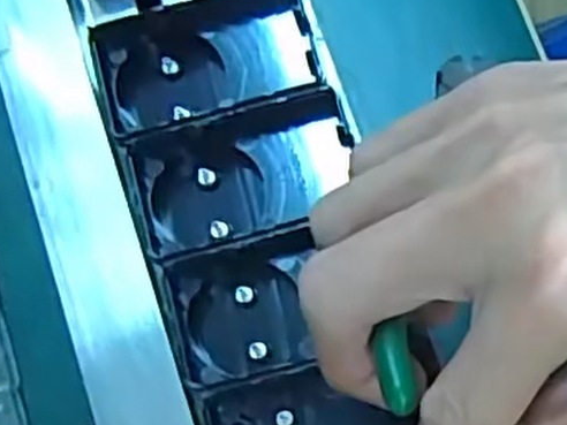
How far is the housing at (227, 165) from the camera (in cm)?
28.8
